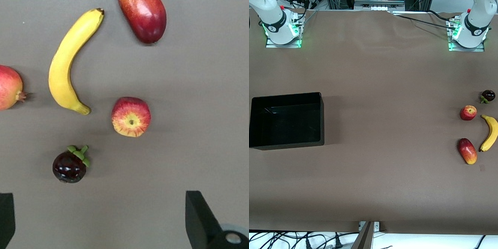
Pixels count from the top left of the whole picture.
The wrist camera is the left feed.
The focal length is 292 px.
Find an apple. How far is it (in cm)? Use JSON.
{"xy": [130, 116], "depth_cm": 48.8}
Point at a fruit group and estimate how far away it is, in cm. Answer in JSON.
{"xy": [70, 167], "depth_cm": 51.9}
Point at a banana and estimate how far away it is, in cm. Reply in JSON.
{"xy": [70, 62], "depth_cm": 50.3}
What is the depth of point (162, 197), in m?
0.59
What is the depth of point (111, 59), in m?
0.53
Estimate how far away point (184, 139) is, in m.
0.56
